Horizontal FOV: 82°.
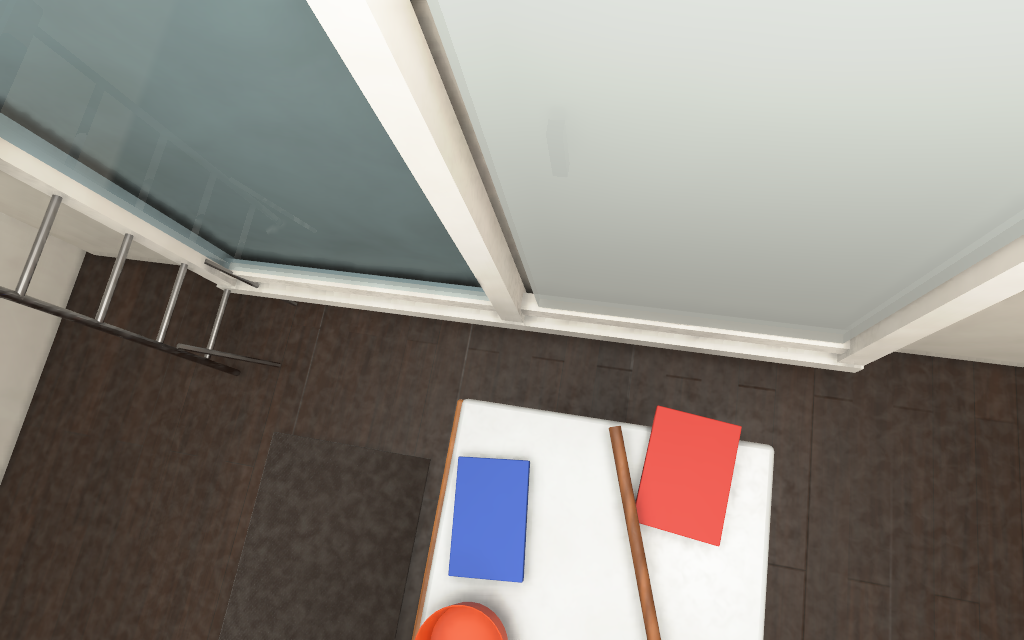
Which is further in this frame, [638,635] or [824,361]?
[824,361]

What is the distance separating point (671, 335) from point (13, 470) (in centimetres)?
279.2

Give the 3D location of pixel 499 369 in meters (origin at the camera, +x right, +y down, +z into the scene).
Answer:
(-0.049, 0.195, 2.346)

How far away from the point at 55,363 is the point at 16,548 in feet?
2.544

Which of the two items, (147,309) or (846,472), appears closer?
(846,472)

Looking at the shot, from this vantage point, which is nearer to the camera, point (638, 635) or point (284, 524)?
point (638, 635)

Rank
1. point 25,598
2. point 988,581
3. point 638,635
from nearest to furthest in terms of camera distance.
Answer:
point 638,635 → point 988,581 → point 25,598

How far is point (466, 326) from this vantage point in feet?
7.923

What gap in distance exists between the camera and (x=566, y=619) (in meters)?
1.379

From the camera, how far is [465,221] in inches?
52.08

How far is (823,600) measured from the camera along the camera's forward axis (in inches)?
77.54

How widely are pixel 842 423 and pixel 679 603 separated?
1.128m

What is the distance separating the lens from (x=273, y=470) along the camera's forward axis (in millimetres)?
2359

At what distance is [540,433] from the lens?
1503 mm

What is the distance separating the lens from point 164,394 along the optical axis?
2.535 meters

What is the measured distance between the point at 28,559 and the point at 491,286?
229.2 centimetres

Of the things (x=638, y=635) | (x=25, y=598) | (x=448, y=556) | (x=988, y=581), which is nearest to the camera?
(x=638, y=635)

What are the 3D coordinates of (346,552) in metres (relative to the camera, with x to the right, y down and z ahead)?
(-0.621, 0.873, 2.231)

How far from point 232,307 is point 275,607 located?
1238mm

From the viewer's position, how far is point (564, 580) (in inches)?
55.19

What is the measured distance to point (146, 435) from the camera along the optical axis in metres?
2.495

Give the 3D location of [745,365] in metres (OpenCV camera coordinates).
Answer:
(0.869, 0.169, 2.210)

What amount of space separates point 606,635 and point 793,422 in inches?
45.85
